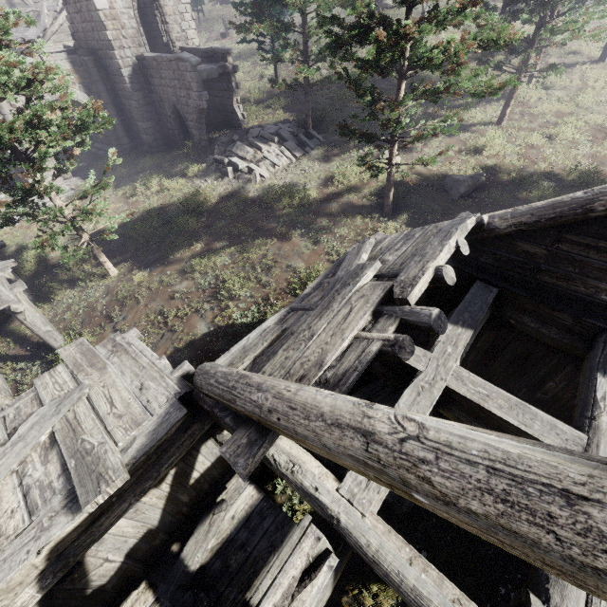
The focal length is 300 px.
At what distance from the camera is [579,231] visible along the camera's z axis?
444cm

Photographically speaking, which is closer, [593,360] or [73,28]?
[593,360]

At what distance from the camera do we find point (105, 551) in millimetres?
4234

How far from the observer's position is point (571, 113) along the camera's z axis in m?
17.2

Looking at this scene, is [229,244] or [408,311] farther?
[229,244]

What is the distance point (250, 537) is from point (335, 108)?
23019 mm

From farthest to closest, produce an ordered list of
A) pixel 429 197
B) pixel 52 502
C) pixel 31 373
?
pixel 429 197 > pixel 31 373 > pixel 52 502

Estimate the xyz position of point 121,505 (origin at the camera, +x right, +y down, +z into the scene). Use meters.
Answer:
(-2.31, 2.57, 3.85)

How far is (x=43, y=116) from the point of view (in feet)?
28.7

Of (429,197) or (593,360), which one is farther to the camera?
(429,197)

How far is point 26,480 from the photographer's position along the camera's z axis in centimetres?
375

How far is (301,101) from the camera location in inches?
862

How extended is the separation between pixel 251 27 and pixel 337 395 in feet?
57.1

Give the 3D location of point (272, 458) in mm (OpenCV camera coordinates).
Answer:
(-365, 1838, 3598)

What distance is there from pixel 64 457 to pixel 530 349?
781 cm

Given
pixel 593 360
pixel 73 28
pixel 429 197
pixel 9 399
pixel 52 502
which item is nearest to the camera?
pixel 52 502

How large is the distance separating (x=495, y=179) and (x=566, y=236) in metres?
11.6

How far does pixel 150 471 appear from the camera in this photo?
13.3ft

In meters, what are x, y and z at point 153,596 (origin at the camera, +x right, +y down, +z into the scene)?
(-2.52, 4.91, 5.09)

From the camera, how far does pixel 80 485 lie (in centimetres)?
342

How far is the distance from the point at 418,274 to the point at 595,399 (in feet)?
8.90

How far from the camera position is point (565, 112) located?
1727 cm

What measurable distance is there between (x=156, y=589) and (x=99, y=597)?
906 millimetres
